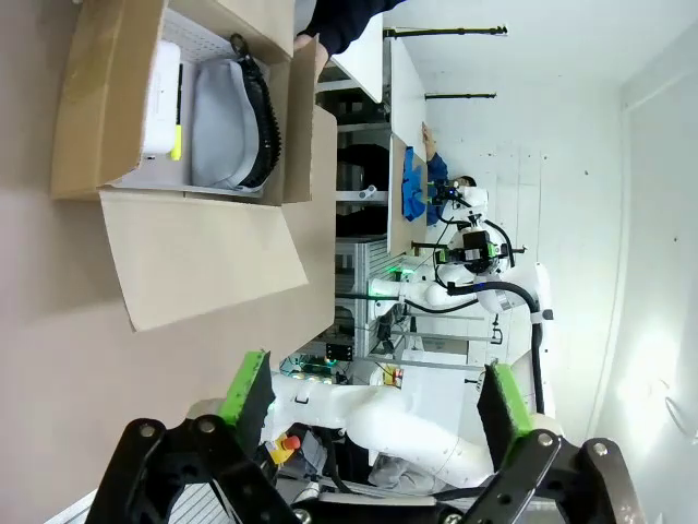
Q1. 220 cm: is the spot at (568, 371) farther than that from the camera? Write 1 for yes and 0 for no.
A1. 1

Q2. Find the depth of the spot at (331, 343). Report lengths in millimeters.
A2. 2109 mm

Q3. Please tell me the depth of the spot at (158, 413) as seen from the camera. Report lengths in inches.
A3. 19.7 in

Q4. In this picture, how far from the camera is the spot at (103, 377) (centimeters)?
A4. 41.0 cm

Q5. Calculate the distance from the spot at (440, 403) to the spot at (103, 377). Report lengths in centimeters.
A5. 187.2 cm

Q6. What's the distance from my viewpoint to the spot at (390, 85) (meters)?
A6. 1.721 m

